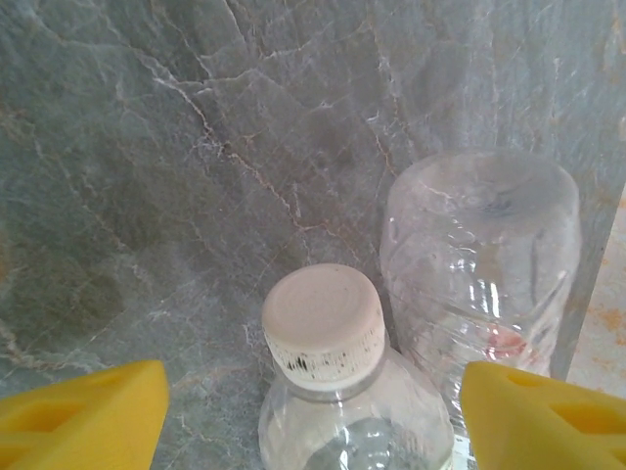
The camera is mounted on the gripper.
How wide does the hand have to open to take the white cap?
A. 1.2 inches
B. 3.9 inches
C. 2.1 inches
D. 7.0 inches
A. 1.2 inches
